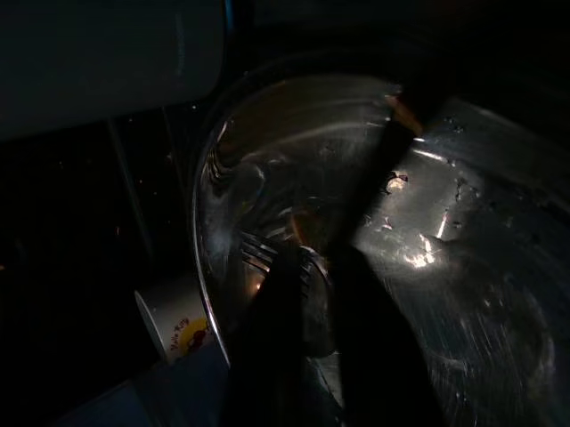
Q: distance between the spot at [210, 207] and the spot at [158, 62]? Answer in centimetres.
9.6 centimetres.
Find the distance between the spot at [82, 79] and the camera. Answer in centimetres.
18.9 centimetres.
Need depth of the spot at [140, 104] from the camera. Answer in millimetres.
220 millimetres.
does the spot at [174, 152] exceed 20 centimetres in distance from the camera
Yes.
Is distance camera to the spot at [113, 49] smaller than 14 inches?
Yes.
